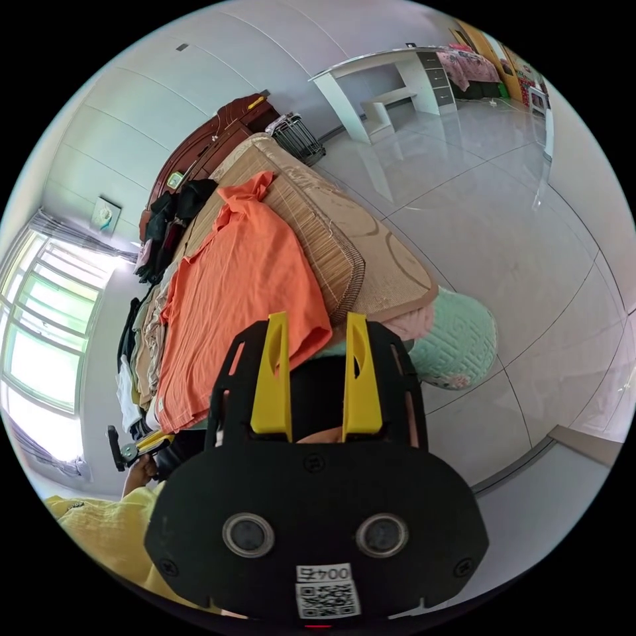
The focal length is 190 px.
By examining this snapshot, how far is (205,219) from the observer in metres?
1.002

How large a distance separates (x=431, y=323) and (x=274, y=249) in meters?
0.278

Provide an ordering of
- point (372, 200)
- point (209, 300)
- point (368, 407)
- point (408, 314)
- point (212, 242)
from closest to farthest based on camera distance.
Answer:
point (368, 407) < point (408, 314) < point (209, 300) < point (212, 242) < point (372, 200)

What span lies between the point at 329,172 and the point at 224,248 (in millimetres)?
1620

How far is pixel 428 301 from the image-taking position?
0.729 feet

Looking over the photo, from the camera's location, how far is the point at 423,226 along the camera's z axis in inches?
34.21

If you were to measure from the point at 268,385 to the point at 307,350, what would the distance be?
0.135 m

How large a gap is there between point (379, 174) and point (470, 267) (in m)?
1.047

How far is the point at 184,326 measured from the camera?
1.863 ft

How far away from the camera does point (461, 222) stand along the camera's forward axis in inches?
29.28

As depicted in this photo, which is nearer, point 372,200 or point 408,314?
point 408,314

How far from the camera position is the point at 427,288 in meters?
0.226

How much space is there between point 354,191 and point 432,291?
1.427 meters

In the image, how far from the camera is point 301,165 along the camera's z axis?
22.49 inches

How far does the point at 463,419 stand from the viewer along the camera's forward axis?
1.882 feet

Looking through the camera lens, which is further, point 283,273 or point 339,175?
point 339,175

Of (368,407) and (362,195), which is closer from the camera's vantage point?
(368,407)

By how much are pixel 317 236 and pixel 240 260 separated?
9.37 inches

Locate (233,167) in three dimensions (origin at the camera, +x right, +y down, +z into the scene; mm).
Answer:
(-844, -1523, 1313)

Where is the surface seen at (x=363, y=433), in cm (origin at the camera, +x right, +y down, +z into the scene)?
(1.6, 4.1, 6.1)

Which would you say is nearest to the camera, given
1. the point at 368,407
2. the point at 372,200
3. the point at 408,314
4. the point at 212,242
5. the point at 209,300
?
the point at 368,407

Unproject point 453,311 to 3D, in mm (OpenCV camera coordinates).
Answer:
(211, -19, 248)

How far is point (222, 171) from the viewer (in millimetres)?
1439
